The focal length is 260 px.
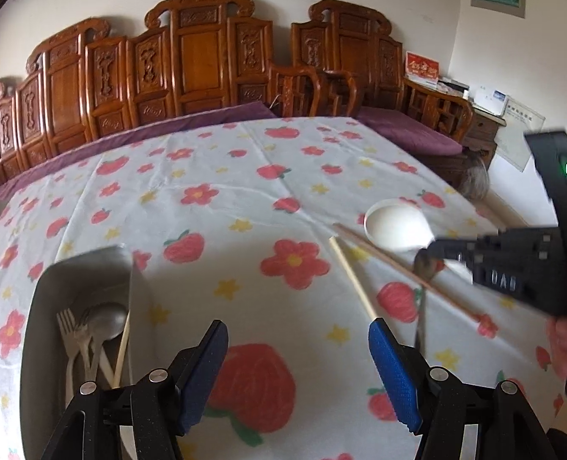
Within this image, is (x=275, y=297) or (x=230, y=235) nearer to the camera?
(x=275, y=297)

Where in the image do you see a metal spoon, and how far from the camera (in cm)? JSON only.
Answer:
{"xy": [105, 314], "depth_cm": 19.8}

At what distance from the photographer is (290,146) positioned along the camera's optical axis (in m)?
0.501

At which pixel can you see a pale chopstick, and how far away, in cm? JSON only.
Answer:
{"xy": [352, 278], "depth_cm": 25.2}

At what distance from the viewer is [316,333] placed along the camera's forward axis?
207 mm

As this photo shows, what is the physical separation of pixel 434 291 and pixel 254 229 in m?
0.216

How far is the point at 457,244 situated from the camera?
17.9cm

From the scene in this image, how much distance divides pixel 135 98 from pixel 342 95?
2.990 feet

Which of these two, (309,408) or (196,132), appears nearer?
(309,408)

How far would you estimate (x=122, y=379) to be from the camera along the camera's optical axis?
0.160 m

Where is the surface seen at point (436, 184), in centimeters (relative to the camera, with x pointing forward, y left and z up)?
(42.8, -28.6, 9.3)

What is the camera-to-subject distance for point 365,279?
25.4 centimetres

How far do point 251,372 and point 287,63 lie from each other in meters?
1.366

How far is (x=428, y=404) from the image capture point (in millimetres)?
57

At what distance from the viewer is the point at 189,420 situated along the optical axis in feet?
0.201

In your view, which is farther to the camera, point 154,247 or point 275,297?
point 154,247

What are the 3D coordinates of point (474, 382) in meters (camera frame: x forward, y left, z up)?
(0.159, -0.176, -0.136)

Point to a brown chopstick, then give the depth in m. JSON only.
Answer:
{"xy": [405, 272], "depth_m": 0.260}

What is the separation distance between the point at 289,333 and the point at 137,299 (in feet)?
0.427

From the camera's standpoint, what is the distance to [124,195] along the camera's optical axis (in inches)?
14.39

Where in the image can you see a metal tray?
[45,291]
